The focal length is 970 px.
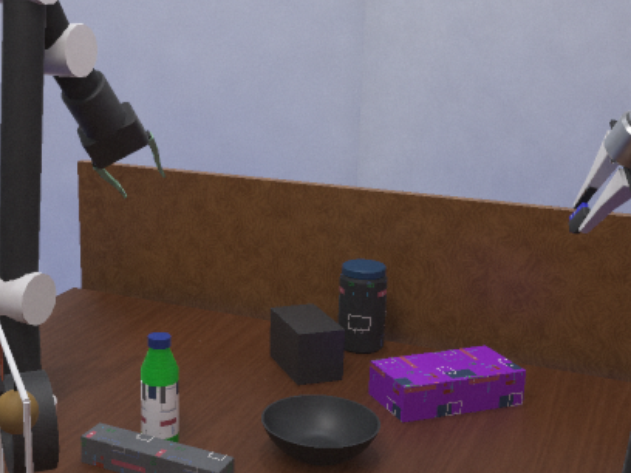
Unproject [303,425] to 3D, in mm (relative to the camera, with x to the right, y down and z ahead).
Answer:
(-16, 259, 1330)

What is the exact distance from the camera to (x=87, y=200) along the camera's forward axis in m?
1.89

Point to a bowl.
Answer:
[320,428]

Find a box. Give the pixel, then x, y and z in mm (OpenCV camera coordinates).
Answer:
(158, 461), at (-192, 277, 1173)

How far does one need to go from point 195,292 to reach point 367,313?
1.315 ft

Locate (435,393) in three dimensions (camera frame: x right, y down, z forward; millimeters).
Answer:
(166, 221, 1397)

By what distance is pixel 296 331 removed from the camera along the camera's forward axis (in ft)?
4.85

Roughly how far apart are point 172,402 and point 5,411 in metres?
0.40

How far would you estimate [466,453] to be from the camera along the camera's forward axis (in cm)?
131.1

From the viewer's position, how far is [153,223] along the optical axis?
1845 mm

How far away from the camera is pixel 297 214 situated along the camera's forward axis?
1739 millimetres

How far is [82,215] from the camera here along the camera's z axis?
189.7cm

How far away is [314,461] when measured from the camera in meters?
1.23

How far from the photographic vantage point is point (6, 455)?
3.355ft
